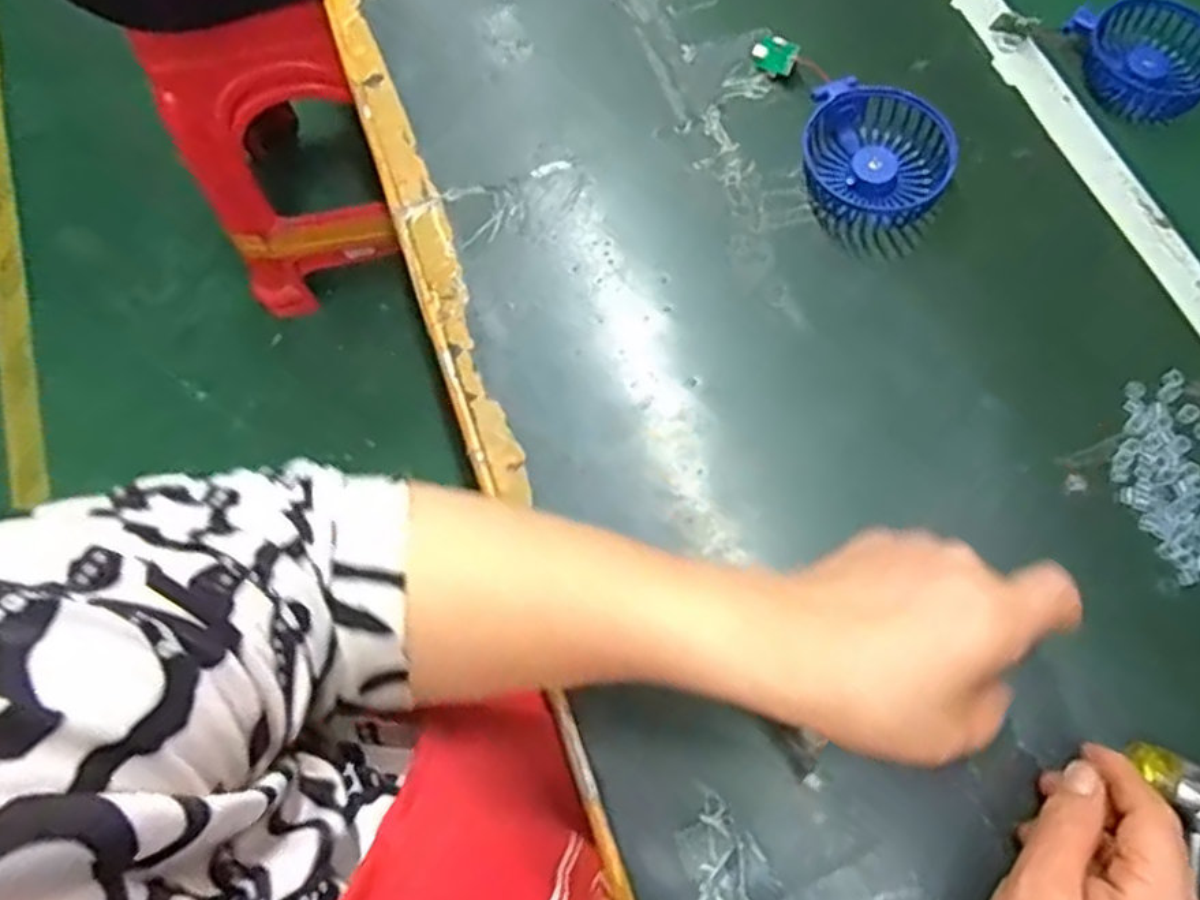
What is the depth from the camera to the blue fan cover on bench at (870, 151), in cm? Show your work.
Opposite edges: (801, 148), (958, 148)
Physical size across the line of sight: about 9.7 cm
Size in the image = 958 - 801 = 157 px
Focal length: about 840 px
Distance = focal length * physical size / size in the image = 840 * 9.7 / 157 = 51.9 cm
